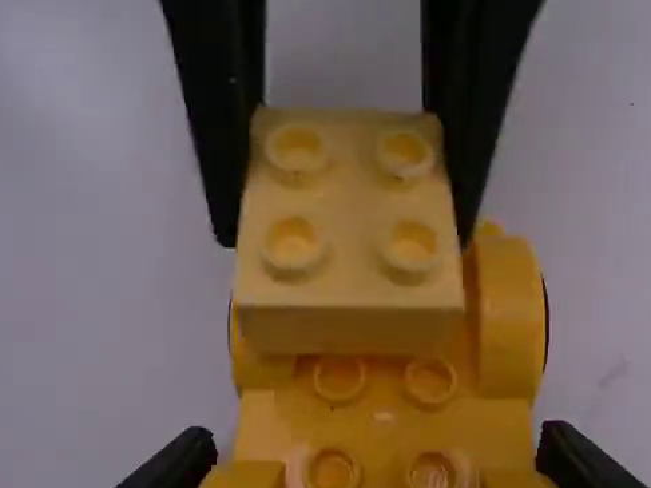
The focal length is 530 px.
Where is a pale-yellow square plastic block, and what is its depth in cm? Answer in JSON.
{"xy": [348, 246], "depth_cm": 7.5}
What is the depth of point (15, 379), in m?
0.118
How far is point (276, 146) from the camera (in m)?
0.080
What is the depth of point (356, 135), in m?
0.084
